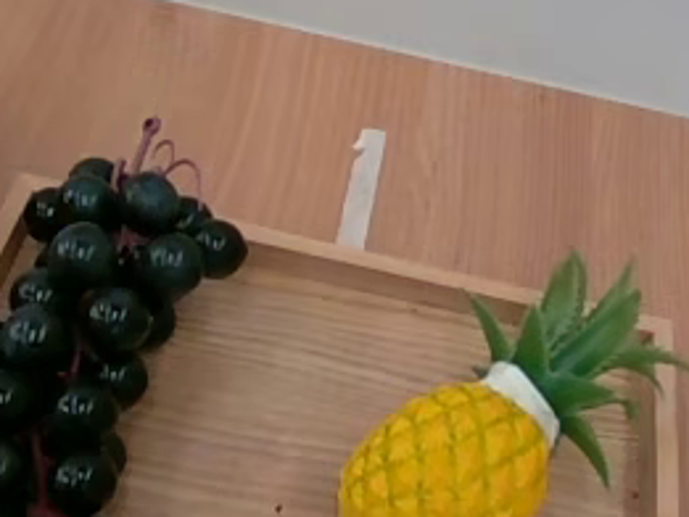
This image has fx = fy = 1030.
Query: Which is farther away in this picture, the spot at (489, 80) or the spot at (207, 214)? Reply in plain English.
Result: Looks like the spot at (489, 80).
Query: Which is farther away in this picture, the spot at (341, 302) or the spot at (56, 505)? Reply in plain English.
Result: Looks like the spot at (341, 302).
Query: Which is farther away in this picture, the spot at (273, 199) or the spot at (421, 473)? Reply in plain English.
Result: Looks like the spot at (273, 199).
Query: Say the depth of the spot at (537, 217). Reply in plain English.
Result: About 45.8 centimeters from the camera.
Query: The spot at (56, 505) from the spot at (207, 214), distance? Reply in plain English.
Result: Around 11.2 centimeters, point to point.
